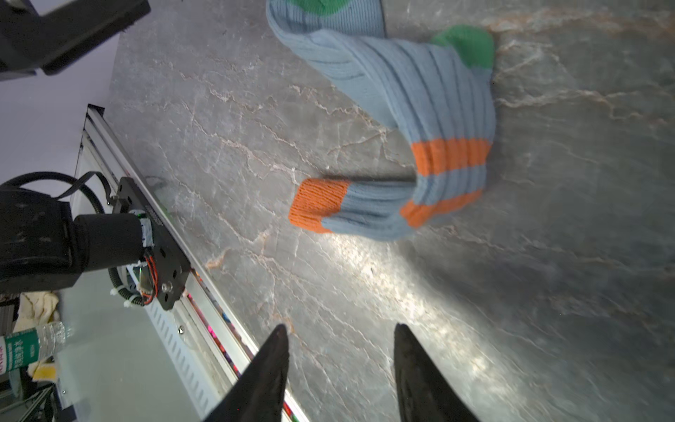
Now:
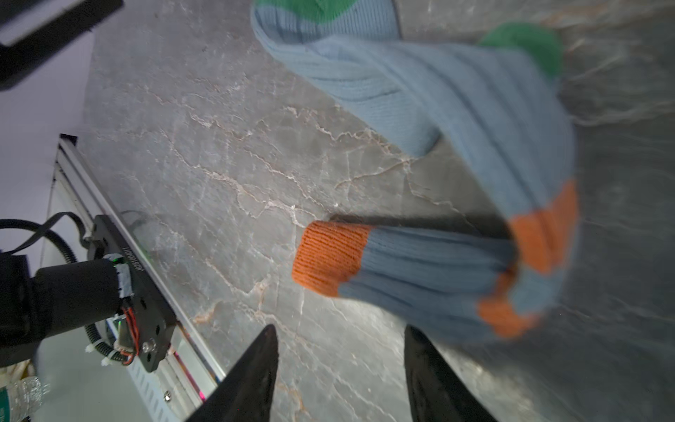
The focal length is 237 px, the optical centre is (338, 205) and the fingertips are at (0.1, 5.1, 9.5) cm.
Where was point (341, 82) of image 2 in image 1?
[331, 64]
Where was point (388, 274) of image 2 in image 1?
[358, 210]
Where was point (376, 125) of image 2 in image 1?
[358, 101]
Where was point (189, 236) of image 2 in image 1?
[205, 195]
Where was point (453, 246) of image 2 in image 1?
[403, 189]
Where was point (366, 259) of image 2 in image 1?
[344, 202]
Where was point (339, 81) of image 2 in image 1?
[329, 63]
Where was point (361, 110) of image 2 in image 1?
[346, 88]
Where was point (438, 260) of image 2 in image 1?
[392, 198]
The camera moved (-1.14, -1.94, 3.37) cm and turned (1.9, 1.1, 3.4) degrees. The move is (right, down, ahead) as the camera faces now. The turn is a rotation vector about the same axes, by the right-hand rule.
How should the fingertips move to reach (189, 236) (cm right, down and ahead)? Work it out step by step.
In image 1: (205, 195)
Lens distortion: small, but non-square pixels can throw off triangulation
Estimated depth ≈ 21.6 cm
Right of the camera = (x − centre x) × depth ÷ focal length = (189 − 338) × 21.6 ÷ 237 = -13.6 cm
Down from the camera = (y − centre y) × depth ÷ focal length = (236 − 205) × 21.6 ÷ 237 = 2.8 cm
Offset = (right, down, depth) − fingertips = (-13.6, 2.8, 21.6) − (0.1, 5.1, 9.5) = (-13.7, -2.3, 12.1) cm
If I closed now, would that point be between the fingertips? no
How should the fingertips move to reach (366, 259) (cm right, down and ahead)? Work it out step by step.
In image 1: (344, 202)
Lens distortion: small, but non-square pixels can throw off triangulation
Estimated depth ≈ 11.9 cm
Right of the camera ≈ 1.4 cm
Down from the camera ≈ 2.5 cm
Offset = (right, down, depth) − fingertips = (1.4, 2.5, 11.9) − (0.1, 5.1, 9.5) = (1.3, -2.6, 2.4) cm
If I closed now, would that point be between the fingertips? no
